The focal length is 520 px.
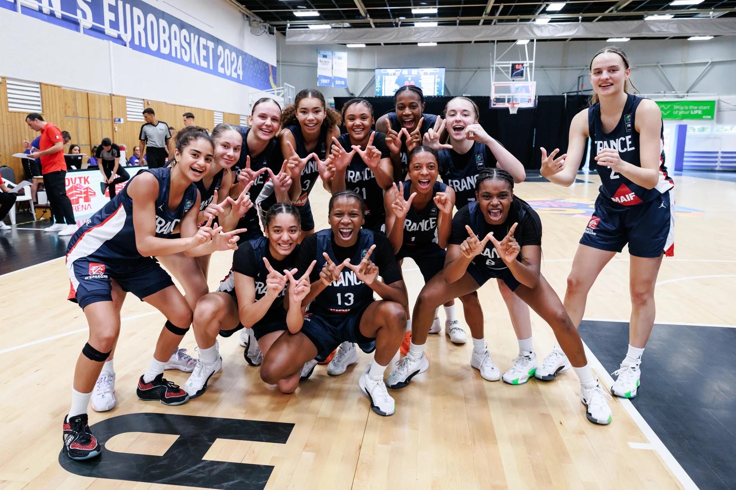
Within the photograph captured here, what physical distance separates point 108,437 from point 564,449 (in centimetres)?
218

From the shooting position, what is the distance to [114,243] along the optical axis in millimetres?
2691

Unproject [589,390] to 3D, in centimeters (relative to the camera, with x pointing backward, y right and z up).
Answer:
(-282, 121, -79)

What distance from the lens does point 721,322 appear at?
4.18 m

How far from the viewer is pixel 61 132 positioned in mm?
8422

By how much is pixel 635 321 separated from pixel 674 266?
12.0ft

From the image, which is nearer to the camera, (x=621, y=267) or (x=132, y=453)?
(x=132, y=453)

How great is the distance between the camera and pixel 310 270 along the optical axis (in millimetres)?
2689

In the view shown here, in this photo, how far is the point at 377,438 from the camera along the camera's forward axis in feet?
8.36

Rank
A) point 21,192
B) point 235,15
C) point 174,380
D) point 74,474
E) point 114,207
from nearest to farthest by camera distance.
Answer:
point 74,474, point 114,207, point 174,380, point 21,192, point 235,15

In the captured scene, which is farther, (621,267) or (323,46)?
(323,46)

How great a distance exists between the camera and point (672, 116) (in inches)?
858

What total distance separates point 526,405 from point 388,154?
5.75ft

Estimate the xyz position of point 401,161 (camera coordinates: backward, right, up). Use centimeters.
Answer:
(-347, 22, 56)

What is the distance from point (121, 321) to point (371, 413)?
244 centimetres

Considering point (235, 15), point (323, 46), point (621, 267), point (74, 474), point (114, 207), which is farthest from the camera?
point (323, 46)

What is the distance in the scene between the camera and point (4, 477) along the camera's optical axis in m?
2.18

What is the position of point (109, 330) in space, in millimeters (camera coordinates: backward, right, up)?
(-2404, -1199, -395)

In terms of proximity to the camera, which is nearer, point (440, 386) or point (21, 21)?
point (440, 386)

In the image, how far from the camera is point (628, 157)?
2865 millimetres

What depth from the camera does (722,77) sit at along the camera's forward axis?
21.3 metres

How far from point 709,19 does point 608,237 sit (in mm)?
18612

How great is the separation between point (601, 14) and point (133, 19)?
14.6 metres
